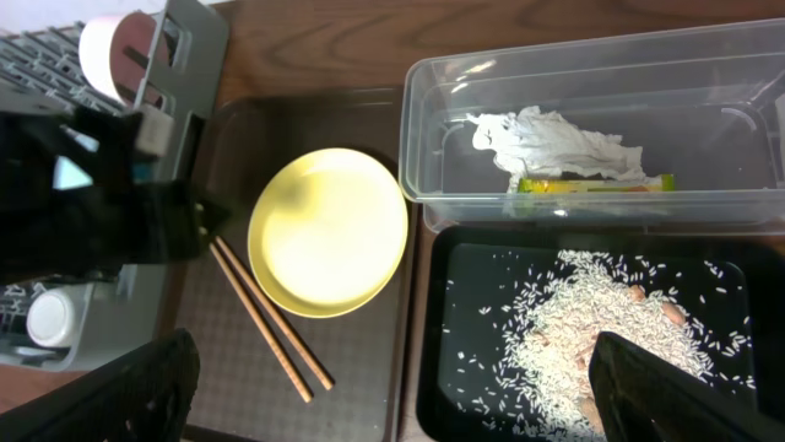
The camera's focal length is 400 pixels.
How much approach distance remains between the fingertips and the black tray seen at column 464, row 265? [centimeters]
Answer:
26.9 centimeters
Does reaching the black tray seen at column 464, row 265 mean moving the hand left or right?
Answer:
Right
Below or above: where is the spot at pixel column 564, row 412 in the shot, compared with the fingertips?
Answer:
Below
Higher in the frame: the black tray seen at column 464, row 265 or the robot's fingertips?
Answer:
The black tray seen at column 464, row 265
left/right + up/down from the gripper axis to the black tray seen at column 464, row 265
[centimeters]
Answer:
Right: 7.3 centimeters and down: 13.4 centimeters
